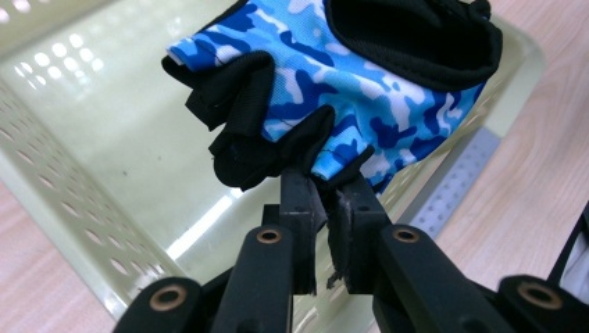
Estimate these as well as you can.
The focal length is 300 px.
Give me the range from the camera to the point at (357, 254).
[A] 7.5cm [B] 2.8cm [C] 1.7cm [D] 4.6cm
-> [A] 7.5cm
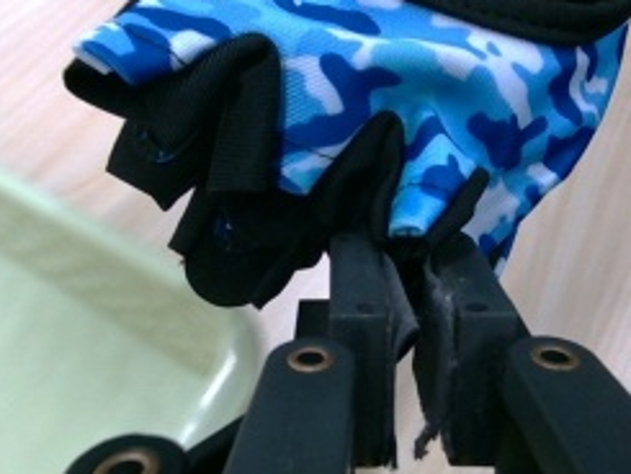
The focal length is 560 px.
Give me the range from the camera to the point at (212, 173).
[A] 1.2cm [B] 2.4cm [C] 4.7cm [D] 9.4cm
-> [D] 9.4cm
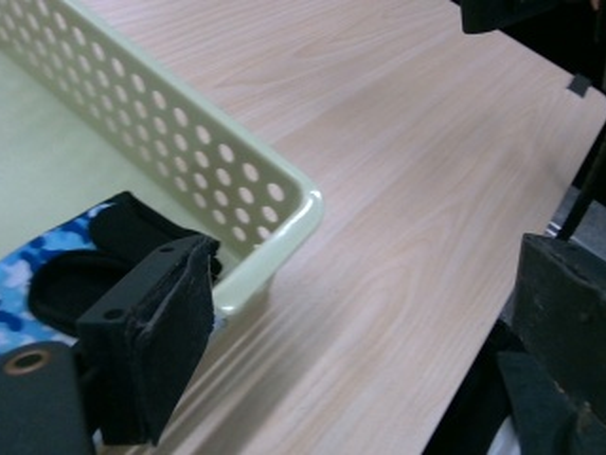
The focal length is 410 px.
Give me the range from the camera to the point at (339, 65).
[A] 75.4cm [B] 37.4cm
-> [B] 37.4cm
